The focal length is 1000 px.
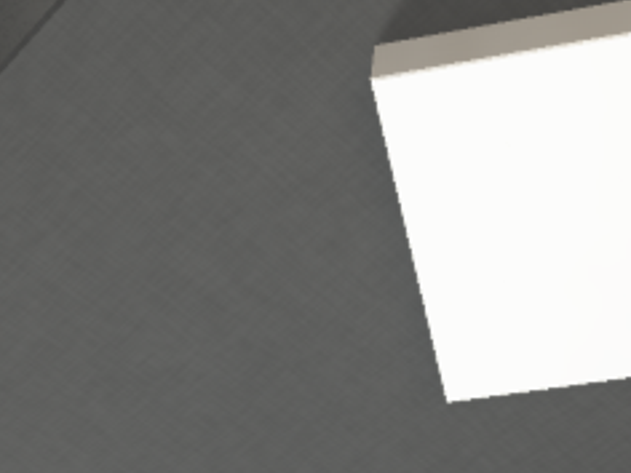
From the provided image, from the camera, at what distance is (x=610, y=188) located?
286 millimetres

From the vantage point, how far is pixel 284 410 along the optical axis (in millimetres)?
380

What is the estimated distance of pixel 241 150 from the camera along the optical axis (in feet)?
1.05

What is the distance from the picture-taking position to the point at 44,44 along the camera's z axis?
308mm

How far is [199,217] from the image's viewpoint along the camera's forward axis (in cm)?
33.7

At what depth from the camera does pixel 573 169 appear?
28.4 centimetres

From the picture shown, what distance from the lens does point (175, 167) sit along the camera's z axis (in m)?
0.33

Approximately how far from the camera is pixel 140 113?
0.32 metres
